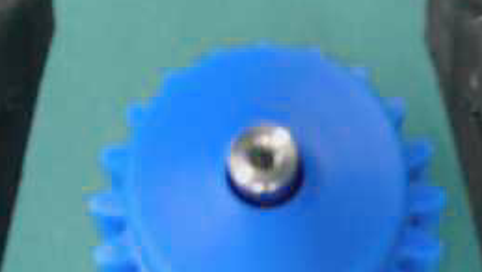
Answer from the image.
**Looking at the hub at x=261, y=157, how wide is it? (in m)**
0.012 m

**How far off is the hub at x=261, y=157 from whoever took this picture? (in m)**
0.202 m

